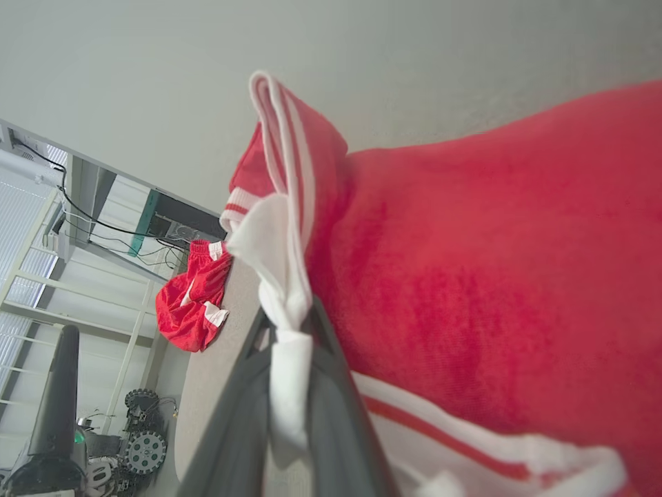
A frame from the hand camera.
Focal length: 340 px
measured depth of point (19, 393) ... 159 centimeters
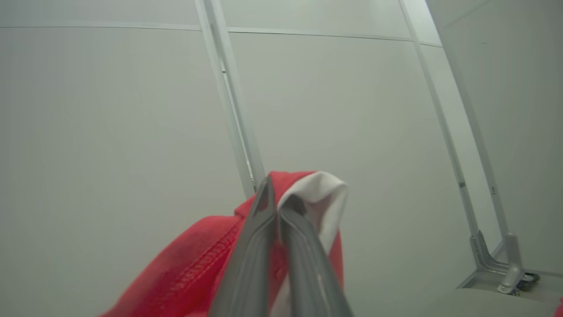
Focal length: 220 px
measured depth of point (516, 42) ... 71 centimeters
